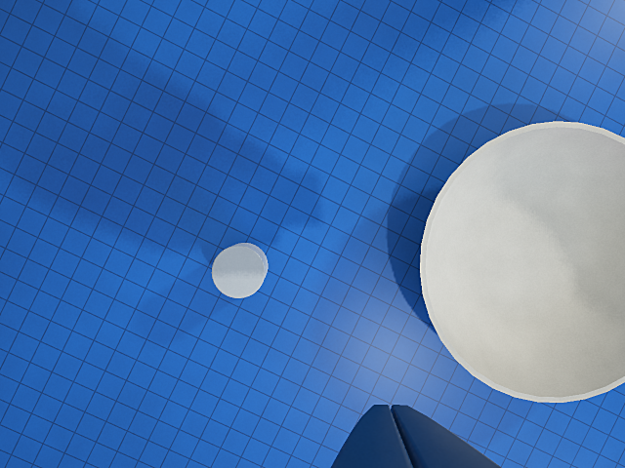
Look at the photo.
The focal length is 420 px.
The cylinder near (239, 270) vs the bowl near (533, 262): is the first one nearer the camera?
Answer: Yes
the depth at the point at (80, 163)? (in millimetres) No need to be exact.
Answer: Estimated at 244 millimeters.
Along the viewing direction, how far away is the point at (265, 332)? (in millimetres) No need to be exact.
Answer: 253 millimeters from the camera.
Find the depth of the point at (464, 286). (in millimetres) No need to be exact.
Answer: About 254 millimeters from the camera.
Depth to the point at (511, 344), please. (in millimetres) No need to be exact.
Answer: Somewhere near 250 millimeters.
